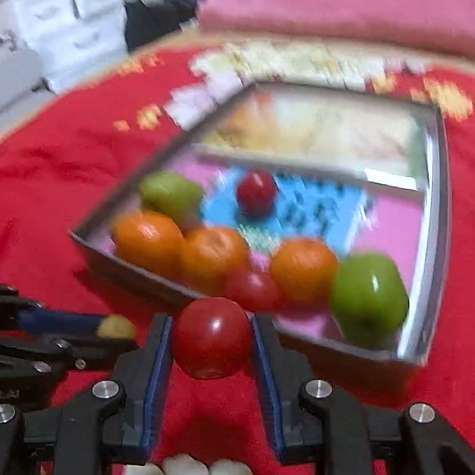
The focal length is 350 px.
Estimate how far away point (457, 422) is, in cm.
11.5
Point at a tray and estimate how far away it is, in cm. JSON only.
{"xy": [422, 343], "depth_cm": 13.2}
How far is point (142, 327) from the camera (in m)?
0.198
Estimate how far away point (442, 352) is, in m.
0.145
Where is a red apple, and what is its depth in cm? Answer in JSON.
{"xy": [211, 337], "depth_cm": 10.7}
